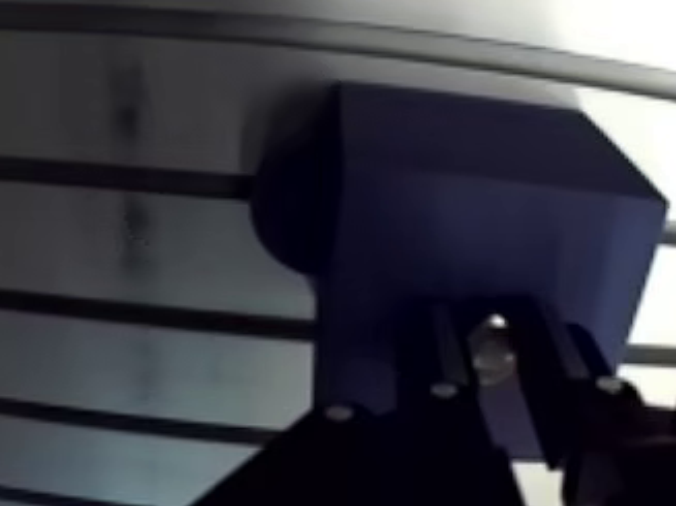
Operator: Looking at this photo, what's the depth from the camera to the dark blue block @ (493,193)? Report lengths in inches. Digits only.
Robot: 6.6
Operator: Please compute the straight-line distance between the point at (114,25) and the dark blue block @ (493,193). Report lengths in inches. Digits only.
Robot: 5.0
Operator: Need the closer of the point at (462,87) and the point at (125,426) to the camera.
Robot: point at (462,87)
